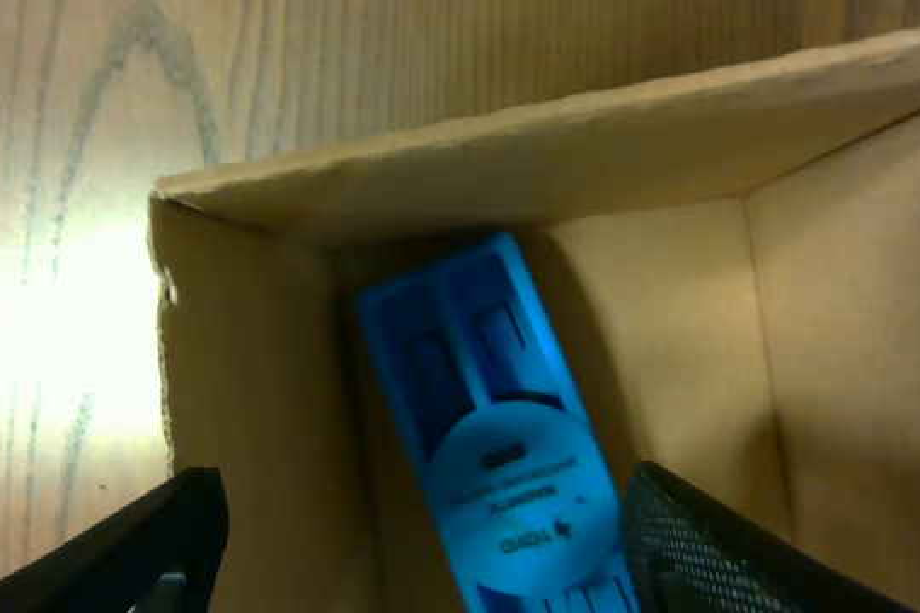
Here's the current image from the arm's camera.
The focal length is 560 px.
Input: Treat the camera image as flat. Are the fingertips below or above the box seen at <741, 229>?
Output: In the camera image, the fingertips are below the box seen at <741, 229>.
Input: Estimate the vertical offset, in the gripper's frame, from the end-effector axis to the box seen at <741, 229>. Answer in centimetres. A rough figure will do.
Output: You'd move 2cm up.
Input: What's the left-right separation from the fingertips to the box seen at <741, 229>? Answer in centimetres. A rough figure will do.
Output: It comes to 10cm right.
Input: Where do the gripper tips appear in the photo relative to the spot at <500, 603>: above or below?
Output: The gripper tips appear above the spot at <500, 603> in the photo.
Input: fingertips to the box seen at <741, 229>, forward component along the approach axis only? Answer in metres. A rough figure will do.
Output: 0.09m along the approach axis.
